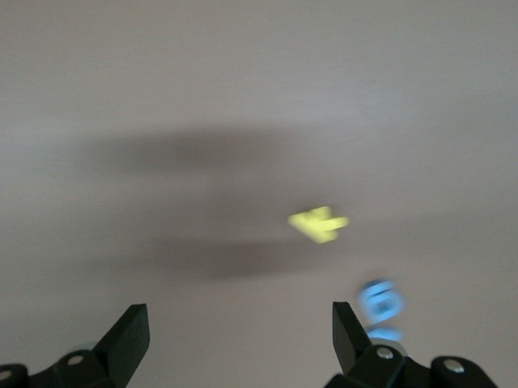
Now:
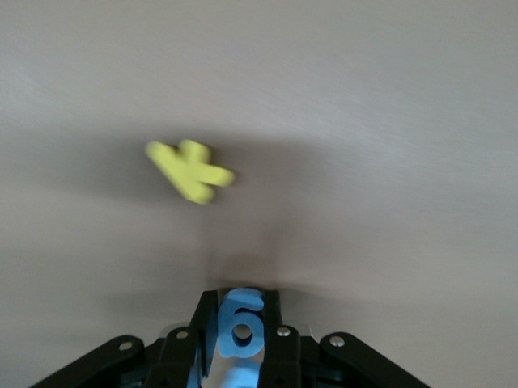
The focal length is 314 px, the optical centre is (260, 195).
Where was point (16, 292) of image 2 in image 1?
[223, 321]
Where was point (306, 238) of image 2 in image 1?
[398, 246]
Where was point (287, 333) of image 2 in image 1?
on the gripper
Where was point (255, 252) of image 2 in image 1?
[368, 262]
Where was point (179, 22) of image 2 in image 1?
[293, 137]
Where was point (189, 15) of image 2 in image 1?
[299, 131]
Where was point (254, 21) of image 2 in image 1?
[340, 125]
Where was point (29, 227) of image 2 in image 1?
[224, 280]
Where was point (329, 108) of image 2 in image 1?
[397, 165]
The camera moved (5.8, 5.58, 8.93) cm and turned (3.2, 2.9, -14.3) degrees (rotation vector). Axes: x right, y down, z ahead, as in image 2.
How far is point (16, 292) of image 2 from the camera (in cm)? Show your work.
Same point in image 1: (223, 321)
Lens distortion: small
Without the rotation = (223, 321) rotated by (-3.2, -2.9, 14.3) degrees = (173, 327)
Disparity in x = 173 - 16 = 157 px
Pixels from centre = 173 - 260 = -87 px
Depth = (focal length * move right - pixels from centre * move ahead) / disparity = (314 * 5.8 - (-87) * 8.93) / 157 = (1821.2 - (-776.91)) / 157 = 2598.11 / 157 = 16.5 cm
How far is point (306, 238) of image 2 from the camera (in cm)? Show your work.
Same point in image 1: (398, 246)
Lens distortion: small
Without the rotation = (398, 246) rotated by (-3.2, -2.9, 14.3) degrees = (363, 293)
Disparity in x = 363 - 306 = 57 px
Pixels from centre = 363 - 260 = 103 px
Depth = (focal length * move right - pixels from centre * move ahead) / disparity = (314 * 5.8 - 103 * 8.93) / 57 = (1821.2 - 919.79) / 57 = 901.41 / 57 = 15.8 cm
